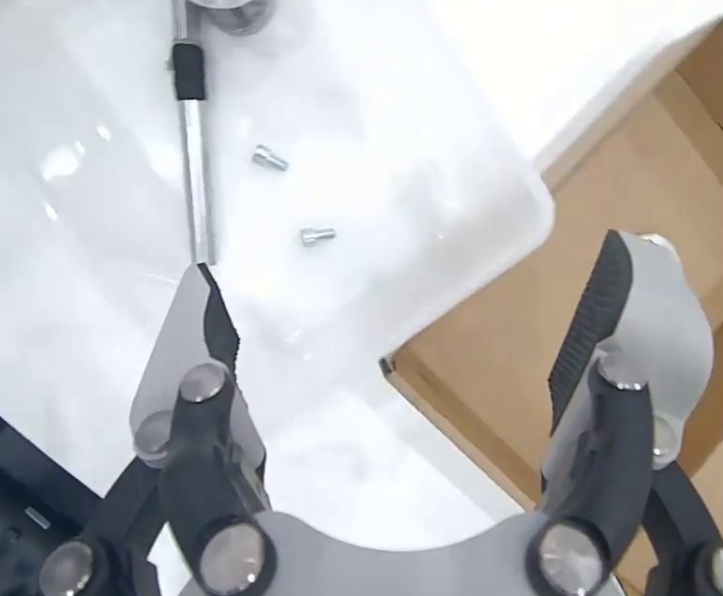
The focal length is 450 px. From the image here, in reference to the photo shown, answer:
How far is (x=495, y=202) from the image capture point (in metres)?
0.306

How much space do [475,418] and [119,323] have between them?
0.816 ft

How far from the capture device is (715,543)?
0.071 m

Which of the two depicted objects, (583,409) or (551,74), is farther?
(551,74)

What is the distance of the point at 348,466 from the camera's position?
34.3cm

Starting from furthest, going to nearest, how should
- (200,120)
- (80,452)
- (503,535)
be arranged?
(80,452)
(200,120)
(503,535)

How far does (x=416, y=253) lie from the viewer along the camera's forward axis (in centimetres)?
31.7

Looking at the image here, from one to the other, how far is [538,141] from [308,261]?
0.620 feet

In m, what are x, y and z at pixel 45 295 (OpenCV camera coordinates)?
(-0.199, -0.002, 0.307)

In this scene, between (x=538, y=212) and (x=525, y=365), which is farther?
(x=525, y=365)

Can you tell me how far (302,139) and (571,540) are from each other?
28.3 centimetres

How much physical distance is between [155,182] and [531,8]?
0.946 feet

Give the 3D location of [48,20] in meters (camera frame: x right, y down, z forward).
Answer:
(-0.197, -0.170, 0.270)

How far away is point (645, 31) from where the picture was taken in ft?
0.959

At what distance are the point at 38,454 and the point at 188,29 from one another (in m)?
0.643

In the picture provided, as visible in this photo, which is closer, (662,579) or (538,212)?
(662,579)

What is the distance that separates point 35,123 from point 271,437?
0.826ft

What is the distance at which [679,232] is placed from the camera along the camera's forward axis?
0.323 m

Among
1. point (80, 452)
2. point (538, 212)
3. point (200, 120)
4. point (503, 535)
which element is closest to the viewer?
point (503, 535)

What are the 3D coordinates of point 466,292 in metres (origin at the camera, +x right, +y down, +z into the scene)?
(0.058, -0.001, 0.259)

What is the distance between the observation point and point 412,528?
35.3 centimetres

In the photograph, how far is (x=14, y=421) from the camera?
32.0 centimetres

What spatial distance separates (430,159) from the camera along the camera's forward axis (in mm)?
305
